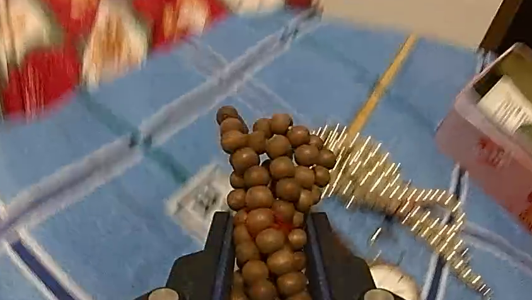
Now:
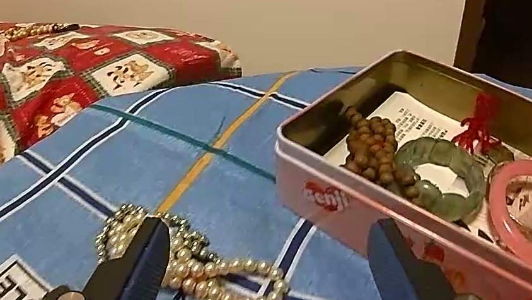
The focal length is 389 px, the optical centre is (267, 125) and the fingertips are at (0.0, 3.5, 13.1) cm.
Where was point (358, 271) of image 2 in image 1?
[501, 215]
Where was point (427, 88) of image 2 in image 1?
[527, 82]
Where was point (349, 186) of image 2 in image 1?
[512, 150]
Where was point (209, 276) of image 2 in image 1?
[417, 201]
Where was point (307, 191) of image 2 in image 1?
[479, 146]
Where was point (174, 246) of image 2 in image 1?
[389, 173]
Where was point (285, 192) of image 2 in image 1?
[446, 139]
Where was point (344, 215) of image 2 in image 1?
[502, 170]
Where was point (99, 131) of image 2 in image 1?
[266, 39]
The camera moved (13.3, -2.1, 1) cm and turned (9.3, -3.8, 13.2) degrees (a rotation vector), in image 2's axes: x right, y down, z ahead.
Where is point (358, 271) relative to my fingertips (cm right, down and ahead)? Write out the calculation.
Same point in image 1: (501, 215)
Lens distortion: too large to triangulate
Estimated depth ≈ 18.5 cm
Right of the camera ≈ 4.6 cm
Down from the camera ≈ 7.5 cm
Offset = (right, down, depth) - fingertips = (4.6, 7.5, 18.5) - (0.0, 3.5, 13.1) = (4.6, 4.0, 5.4) cm
Between the fingers? no
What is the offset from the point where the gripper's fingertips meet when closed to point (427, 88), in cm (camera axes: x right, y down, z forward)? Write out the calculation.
Same point in image 1: (527, 82)
Lens distortion: too large to triangulate
Estimated depth ≈ 29.2 cm
Right of the camera ≈ 12.8 cm
Down from the camera ≈ -2.9 cm
Offset = (right, down, depth) - fingertips = (12.8, -2.9, 29.2) - (0.0, 3.5, 13.1) = (12.8, -6.4, 16.1) cm
Between the fingers? no
